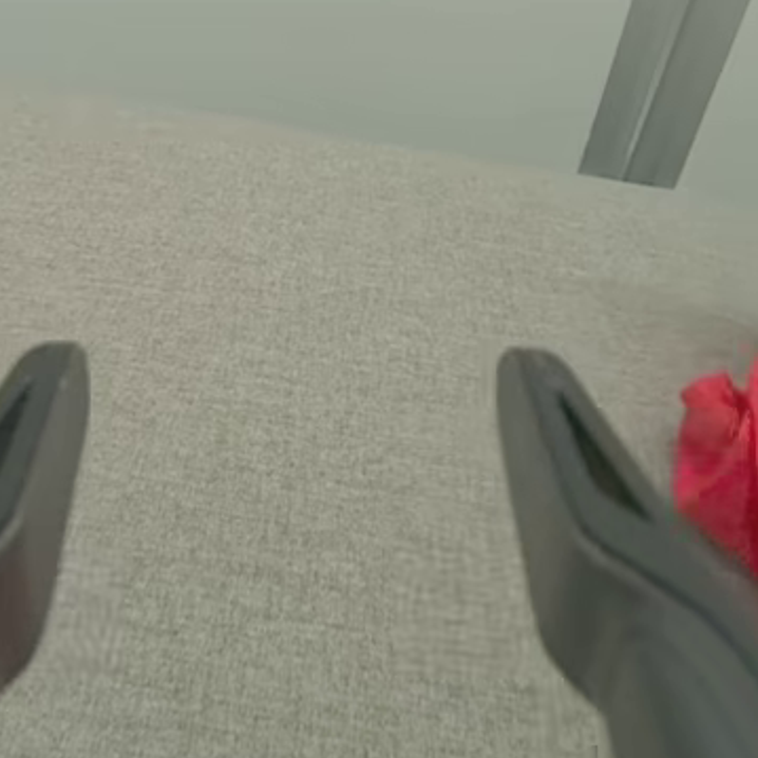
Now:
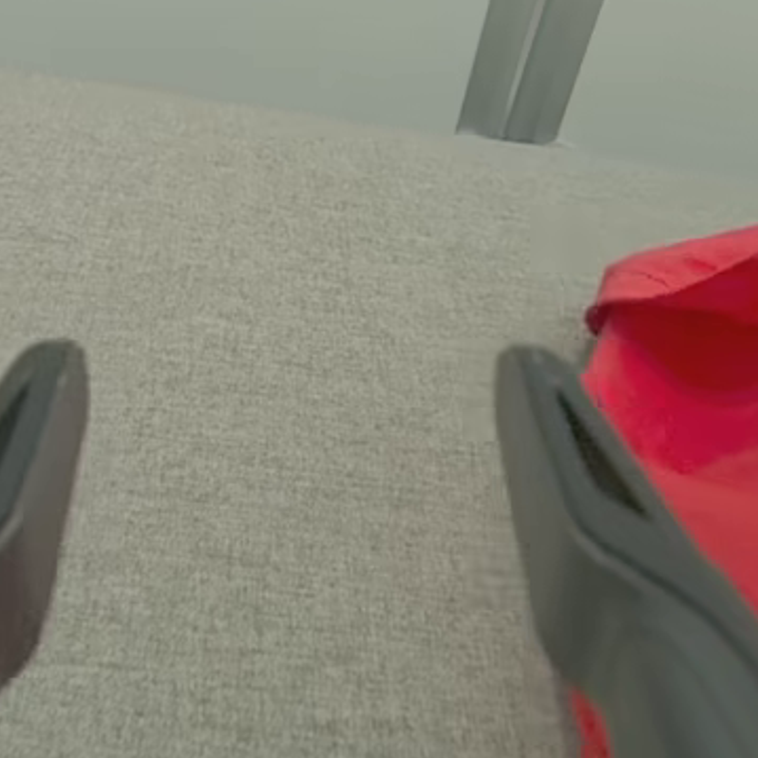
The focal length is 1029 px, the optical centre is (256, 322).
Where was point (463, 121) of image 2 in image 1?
[585, 164]
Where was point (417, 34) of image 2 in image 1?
[543, 81]
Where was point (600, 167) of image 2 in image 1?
[738, 211]
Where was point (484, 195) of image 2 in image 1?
[631, 233]
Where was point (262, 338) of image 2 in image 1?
[440, 355]
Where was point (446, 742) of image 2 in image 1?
hidden
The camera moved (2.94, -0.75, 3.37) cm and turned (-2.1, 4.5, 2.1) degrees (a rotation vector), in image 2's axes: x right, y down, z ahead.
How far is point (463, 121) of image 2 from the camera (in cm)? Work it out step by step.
In image 1: (585, 164)
Lens distortion: small
With the camera's turn undone = (585, 164) rotated by (2.1, -4.5, -2.1) degrees = (493, 119)
Shift in x = 493 - 463 = 30 px
Pixels from centre = 493 - 256 = 237 px
Depth = (focal length · move right - pixels from centre · move ahead) / shift = (1029 · 2.94 - 237 · 3.37) / 30 = (3025.26 - 798.69) / 30 = 2226.57 / 30 = 74.2 cm
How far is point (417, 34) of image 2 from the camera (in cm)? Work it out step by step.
In image 1: (543, 81)
Lens distortion: small
With the camera's turn undone = (543, 81) rotated by (2.1, -4.5, -2.1) degrees = (450, 37)
Shift in x = 450 - 417 = 33 px
Pixels from centre = 450 - 256 = 194 px
Depth = (focal length · move right - pixels from centre · move ahead) / shift = (1029 · 2.94 - 194 · 3.37) / 33 = (3025.26 - 653.78) / 33 = 2371.48 / 33 = 71.9 cm
